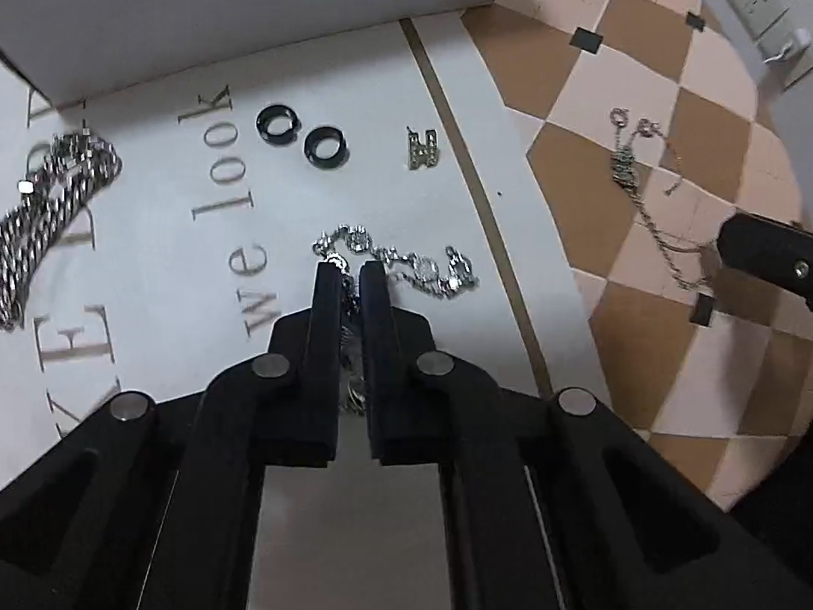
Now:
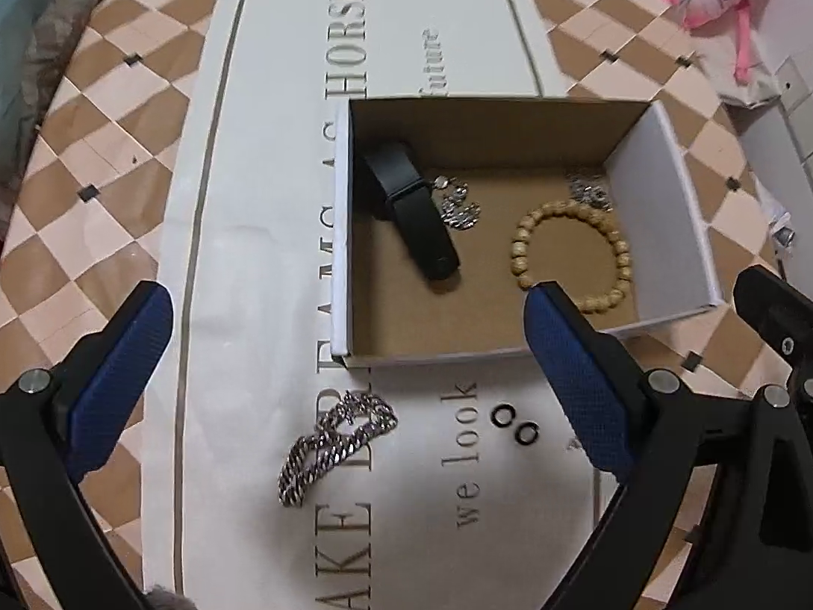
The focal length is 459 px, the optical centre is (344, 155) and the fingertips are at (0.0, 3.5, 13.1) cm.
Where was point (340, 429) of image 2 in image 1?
[52, 192]
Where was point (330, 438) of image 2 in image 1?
[38, 205]
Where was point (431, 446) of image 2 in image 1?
[173, 190]
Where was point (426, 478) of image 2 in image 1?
[175, 243]
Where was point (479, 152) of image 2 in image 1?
out of view
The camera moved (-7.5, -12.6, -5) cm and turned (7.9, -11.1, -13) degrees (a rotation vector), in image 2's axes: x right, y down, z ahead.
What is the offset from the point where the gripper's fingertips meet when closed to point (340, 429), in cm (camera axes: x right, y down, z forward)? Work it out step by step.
Match in image 1: (52, 192)
Lens distortion: too large to triangulate
Depth by eye ≈ 20.3 cm
Right of the camera ≈ -0.2 cm
Down from the camera ≈ 13.9 cm
Offset = (right, down, depth) − fingertips = (-0.2, 13.9, 20.3) − (0.0, 3.5, 13.1) = (-0.2, 10.4, 7.2) cm
Would the fingertips close on that exact spot? no
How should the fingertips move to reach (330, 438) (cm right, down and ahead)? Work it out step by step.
Match in image 1: (38, 205)
Lens distortion: too large to triangulate
Depth by eye ≈ 20.0 cm
Right of the camera ≈ -0.7 cm
Down from the camera ≈ 14.3 cm
Offset = (right, down, depth) − fingertips = (-0.7, 14.3, 20.0) − (0.0, 3.5, 13.1) = (-0.7, 10.8, 6.9) cm
Would the fingertips close on that exact spot? no
